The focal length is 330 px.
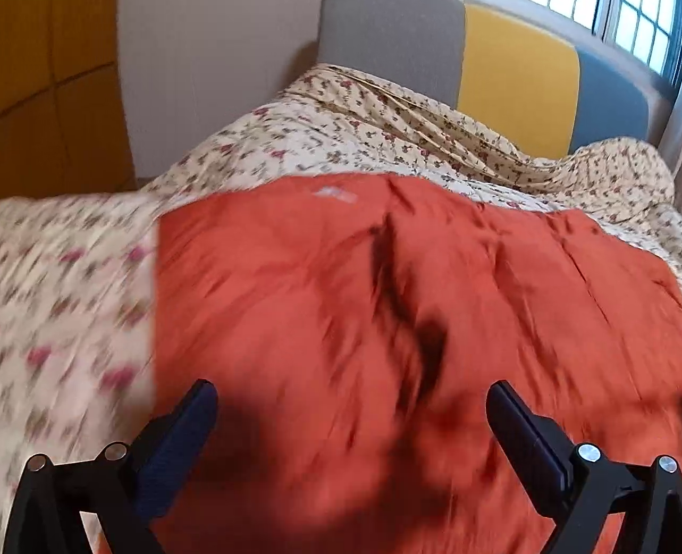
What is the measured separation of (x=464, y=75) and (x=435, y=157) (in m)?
0.25

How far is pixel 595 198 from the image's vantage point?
2.535 feet

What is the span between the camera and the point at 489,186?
21.07 inches

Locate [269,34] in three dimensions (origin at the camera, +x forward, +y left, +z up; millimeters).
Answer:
(922, 263, 866)

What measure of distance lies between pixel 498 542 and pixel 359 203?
22.0 centimetres

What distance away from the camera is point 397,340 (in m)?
0.16

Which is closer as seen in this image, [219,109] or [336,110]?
[336,110]

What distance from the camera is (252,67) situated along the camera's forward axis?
101.2cm

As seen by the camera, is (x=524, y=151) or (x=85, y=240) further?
(x=524, y=151)

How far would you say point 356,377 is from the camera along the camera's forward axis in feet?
0.49

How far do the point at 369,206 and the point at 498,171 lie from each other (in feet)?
2.29

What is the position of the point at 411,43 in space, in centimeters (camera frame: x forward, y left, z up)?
(67.9, -17.2, 60.3)

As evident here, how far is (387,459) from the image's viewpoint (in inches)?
4.75

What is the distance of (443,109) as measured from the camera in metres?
0.71

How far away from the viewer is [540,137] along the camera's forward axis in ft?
2.43

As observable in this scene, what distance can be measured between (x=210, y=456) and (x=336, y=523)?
5.8 centimetres

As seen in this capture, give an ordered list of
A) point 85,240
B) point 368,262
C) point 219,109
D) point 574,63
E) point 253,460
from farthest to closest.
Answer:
point 219,109, point 574,63, point 85,240, point 368,262, point 253,460

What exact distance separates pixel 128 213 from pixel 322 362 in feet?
0.90

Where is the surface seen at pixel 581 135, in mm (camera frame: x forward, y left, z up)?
(724, -710, 436)

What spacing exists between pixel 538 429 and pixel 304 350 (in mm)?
110

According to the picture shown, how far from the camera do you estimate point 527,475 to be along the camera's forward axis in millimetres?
70

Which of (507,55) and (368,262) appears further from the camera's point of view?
(507,55)

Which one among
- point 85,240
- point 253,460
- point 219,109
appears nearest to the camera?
point 253,460
